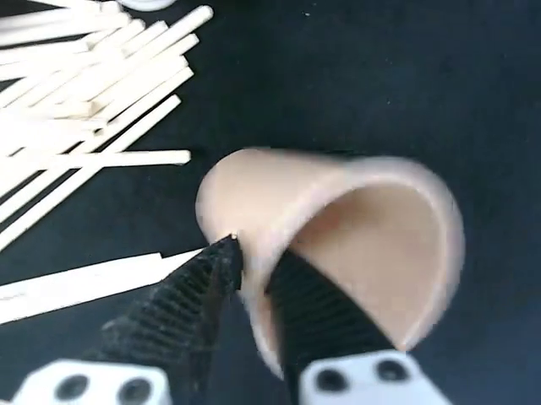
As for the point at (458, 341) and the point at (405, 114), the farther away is the point at (458, 341).
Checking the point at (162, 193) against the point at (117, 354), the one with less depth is the point at (117, 354).
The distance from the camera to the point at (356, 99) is 191 millimetres.
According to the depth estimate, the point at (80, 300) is 206 millimetres from the camera.
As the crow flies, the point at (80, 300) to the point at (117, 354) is 142 millimetres.
